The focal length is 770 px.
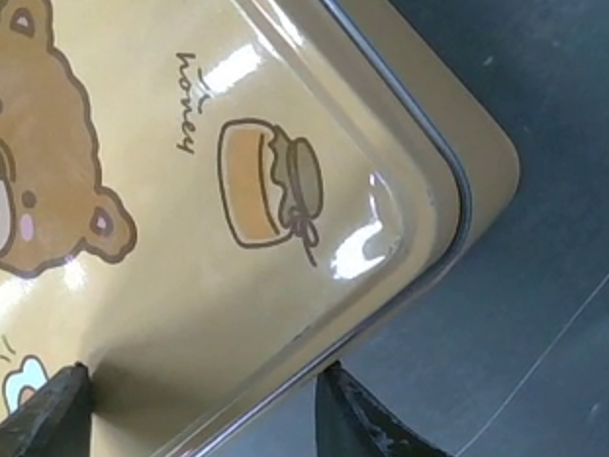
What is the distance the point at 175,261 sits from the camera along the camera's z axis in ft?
0.43

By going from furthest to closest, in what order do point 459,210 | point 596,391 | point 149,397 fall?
point 596,391 > point 149,397 > point 459,210

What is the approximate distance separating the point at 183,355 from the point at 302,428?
7.9 cm

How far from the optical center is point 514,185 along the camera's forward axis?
6.29 inches

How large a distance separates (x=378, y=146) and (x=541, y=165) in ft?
0.21

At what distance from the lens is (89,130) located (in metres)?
0.14

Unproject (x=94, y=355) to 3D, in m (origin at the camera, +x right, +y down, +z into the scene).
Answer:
(-0.040, 0.024, 0.143)

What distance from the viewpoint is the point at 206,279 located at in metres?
0.13

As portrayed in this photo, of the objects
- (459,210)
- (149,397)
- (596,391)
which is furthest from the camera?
(596,391)

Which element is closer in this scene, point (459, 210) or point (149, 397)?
point (459, 210)

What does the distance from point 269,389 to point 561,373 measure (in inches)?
2.97

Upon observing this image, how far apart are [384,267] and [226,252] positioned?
27 millimetres

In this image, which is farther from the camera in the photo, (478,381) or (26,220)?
(478,381)

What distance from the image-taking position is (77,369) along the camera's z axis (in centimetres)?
13.4

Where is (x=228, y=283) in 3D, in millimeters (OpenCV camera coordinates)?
(-13, 9, 126)

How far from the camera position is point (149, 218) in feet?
0.43

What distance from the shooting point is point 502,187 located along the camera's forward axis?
0.15 m

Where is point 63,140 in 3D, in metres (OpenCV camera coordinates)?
(-0.044, -0.016, 0.139)

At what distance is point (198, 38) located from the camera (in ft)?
0.40

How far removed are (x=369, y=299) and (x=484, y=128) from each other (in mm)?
51

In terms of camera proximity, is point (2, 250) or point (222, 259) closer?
point (222, 259)

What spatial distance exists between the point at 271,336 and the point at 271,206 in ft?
0.07

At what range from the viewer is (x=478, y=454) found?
0.18 metres
